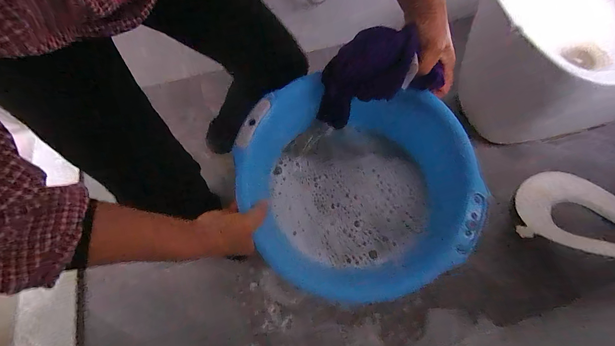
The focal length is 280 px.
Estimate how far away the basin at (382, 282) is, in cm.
42.4
